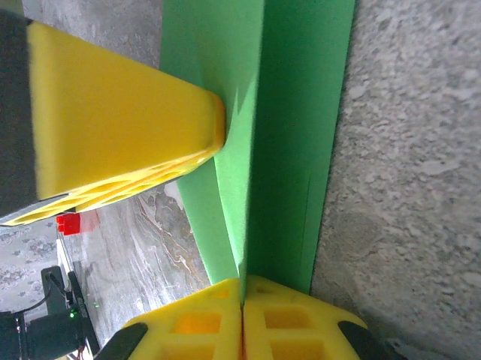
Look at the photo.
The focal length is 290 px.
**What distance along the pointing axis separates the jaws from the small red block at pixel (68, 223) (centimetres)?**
25.5 centimetres

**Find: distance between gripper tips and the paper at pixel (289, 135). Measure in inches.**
2.0 inches

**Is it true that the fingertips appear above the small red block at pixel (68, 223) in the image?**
no

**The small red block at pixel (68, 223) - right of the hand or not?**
no

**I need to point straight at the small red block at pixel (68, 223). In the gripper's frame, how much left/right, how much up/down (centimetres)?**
22.8 centimetres to the left; 14.4 centimetres down

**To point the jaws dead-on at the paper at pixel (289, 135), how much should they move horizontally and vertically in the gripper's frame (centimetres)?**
1.2 centimetres to the right; 5.0 centimetres up

